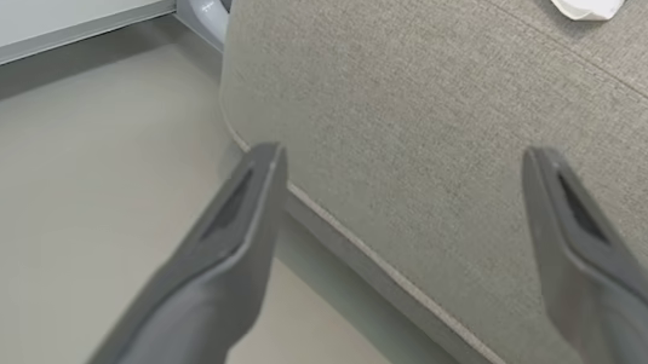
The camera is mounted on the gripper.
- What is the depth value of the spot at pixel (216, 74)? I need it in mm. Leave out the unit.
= 689
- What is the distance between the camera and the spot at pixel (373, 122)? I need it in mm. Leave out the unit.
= 371
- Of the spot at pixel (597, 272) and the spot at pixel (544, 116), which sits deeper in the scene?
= spot at pixel (544, 116)
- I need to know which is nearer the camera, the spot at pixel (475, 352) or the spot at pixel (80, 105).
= spot at pixel (475, 352)
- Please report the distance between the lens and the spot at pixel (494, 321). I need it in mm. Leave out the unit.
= 368
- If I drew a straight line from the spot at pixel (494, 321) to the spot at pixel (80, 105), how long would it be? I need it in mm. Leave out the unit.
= 448
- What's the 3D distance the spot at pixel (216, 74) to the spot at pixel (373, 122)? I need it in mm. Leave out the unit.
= 364
